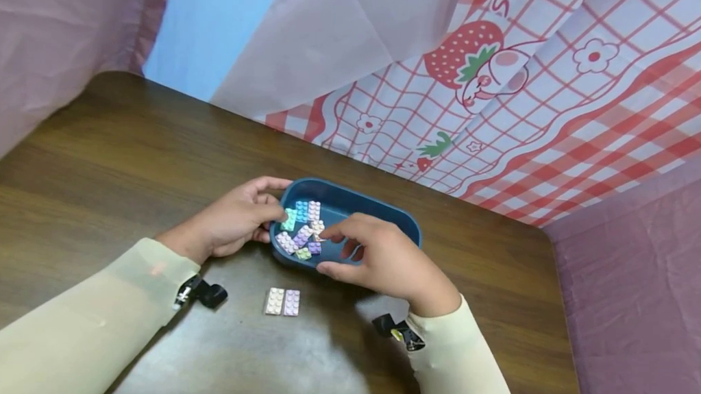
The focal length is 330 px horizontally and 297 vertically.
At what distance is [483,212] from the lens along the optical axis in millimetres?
759

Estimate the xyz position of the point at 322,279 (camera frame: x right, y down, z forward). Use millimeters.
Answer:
(-45, 150, 539)

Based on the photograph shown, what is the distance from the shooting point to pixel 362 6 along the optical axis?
1.364 ft

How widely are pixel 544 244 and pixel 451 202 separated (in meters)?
0.268

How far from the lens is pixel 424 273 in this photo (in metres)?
0.380

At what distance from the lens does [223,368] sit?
418 millimetres

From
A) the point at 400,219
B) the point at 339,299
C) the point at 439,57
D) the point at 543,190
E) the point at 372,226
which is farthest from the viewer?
the point at 543,190

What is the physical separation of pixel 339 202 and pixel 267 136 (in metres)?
0.207

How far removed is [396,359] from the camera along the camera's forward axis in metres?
0.491

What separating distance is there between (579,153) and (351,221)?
0.437 m

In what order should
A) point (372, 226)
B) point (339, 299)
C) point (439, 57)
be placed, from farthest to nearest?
point (339, 299) → point (439, 57) → point (372, 226)

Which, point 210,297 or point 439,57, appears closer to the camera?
point 210,297

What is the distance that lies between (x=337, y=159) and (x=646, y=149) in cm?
56.4

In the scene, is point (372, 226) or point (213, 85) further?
point (213, 85)

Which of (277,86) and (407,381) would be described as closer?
(407,381)

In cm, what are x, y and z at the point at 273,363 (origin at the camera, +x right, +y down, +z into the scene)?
(-10.3, 24.7, 44.0)

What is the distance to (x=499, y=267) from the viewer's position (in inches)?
26.63

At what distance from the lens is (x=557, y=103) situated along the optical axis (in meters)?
0.481

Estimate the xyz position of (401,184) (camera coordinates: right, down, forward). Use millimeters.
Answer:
(111, -29, 718)

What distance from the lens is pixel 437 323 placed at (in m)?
0.369

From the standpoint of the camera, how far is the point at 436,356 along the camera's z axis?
37.2 cm

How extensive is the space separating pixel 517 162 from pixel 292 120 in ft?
1.408

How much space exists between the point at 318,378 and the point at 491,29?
1.821ft
